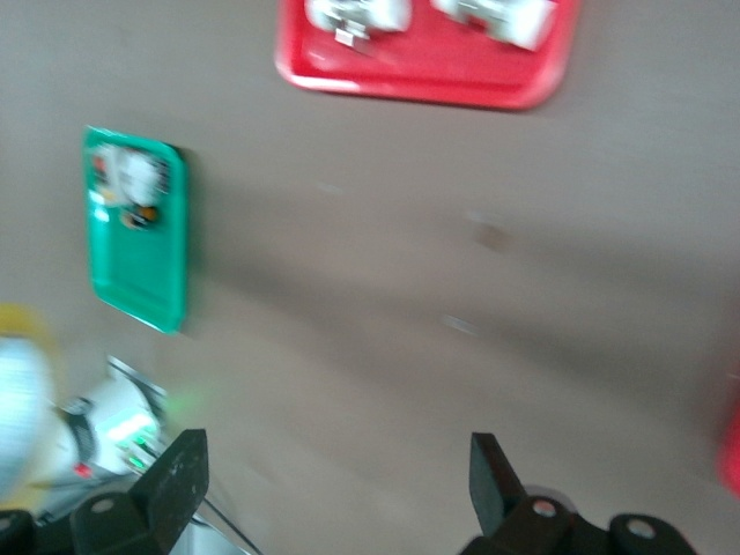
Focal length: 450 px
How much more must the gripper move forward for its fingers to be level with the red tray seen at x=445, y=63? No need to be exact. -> The red tray seen at x=445, y=63: 35 centimeters.
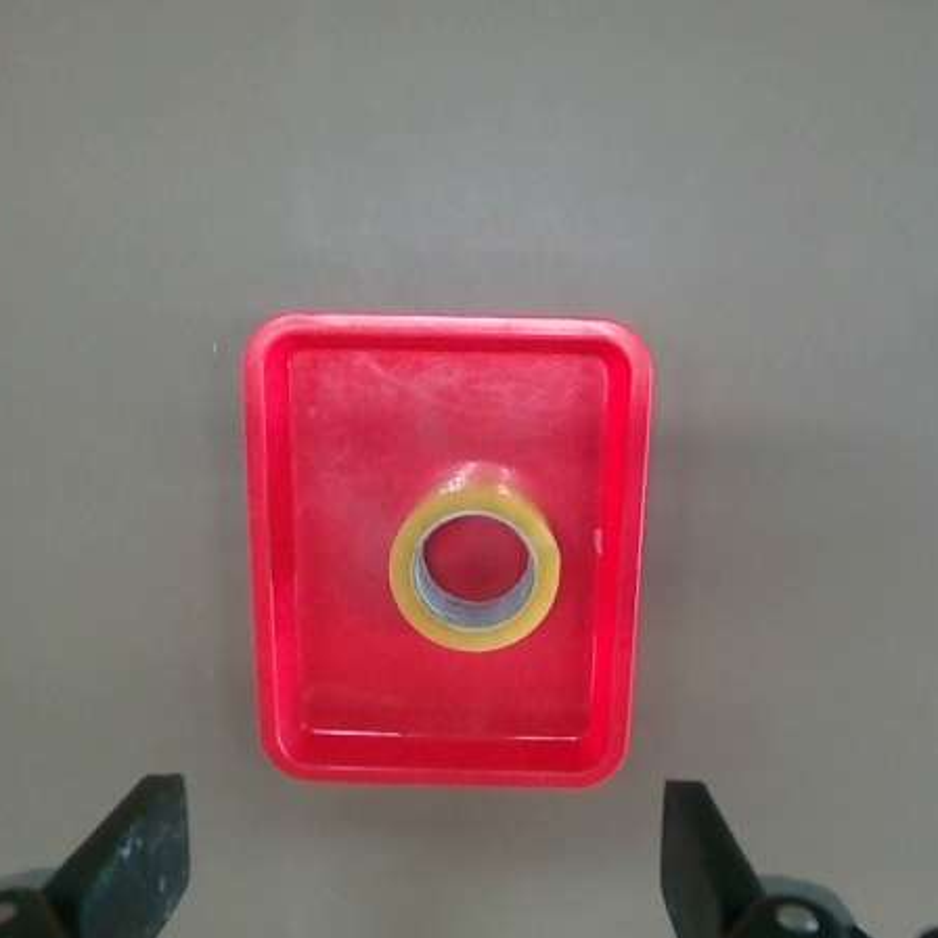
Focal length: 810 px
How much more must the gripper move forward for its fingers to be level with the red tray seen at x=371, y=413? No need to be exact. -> The red tray seen at x=371, y=413: 41 centimeters.
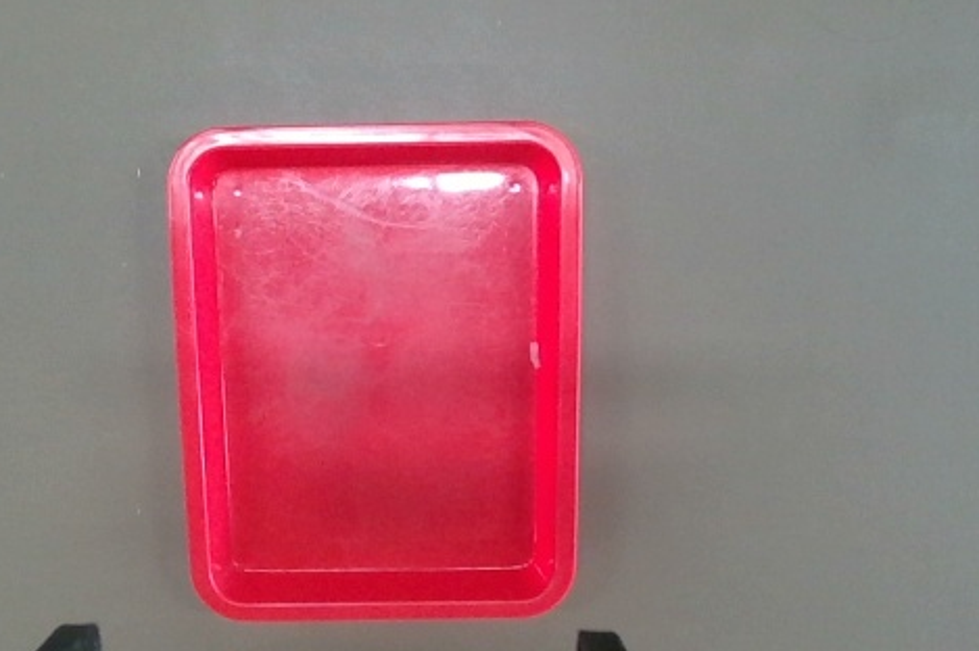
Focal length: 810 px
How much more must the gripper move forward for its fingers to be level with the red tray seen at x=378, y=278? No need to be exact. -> The red tray seen at x=378, y=278: 40 centimeters.
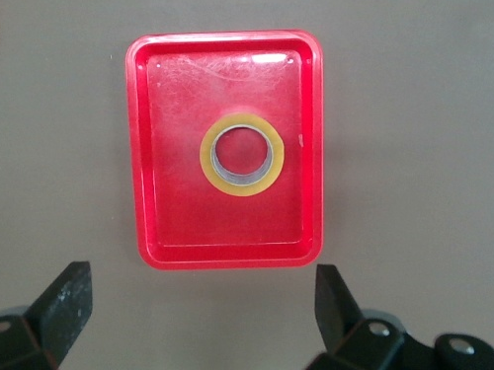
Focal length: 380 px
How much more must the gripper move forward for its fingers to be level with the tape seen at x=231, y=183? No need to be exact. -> The tape seen at x=231, y=183: 35 centimeters.
